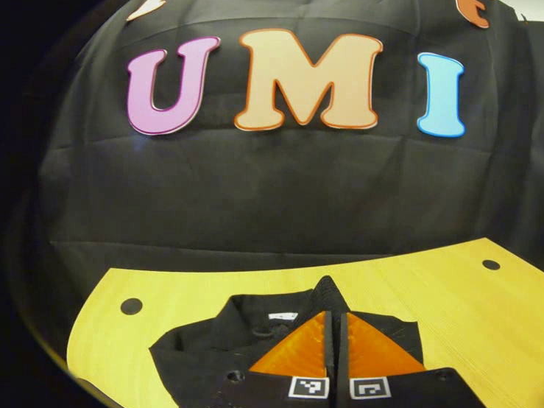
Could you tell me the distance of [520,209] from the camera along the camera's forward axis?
42.0 centimetres

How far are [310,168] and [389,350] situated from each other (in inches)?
19.10

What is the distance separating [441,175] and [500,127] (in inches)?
12.31

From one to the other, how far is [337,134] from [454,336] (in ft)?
1.71

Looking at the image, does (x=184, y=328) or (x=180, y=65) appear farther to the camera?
(x=180, y=65)

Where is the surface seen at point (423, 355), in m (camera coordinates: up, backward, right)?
(-0.251, -0.211, 0.192)

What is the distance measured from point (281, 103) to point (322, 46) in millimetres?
194

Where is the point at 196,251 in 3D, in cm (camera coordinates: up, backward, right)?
(-14.4, -61.7, -21.5)

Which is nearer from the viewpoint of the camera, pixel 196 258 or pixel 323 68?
pixel 323 68

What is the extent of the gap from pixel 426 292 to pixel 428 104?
51.4 centimetres

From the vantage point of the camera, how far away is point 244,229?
23.19 inches

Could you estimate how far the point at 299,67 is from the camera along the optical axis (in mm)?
452

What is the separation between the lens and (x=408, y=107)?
455 millimetres

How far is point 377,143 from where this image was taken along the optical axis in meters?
0.49

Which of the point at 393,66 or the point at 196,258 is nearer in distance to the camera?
the point at 393,66

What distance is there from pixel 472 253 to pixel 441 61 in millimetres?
624

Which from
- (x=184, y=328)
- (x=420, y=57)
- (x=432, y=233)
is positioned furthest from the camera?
(x=432, y=233)

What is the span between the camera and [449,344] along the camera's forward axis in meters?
0.21

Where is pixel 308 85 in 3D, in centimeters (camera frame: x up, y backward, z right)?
(30.5, -46.6, 6.3)

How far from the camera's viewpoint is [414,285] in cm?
37.7

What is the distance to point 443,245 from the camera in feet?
1.86

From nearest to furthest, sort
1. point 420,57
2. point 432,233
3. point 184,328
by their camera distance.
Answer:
1. point 184,328
2. point 420,57
3. point 432,233

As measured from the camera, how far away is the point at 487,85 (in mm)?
392
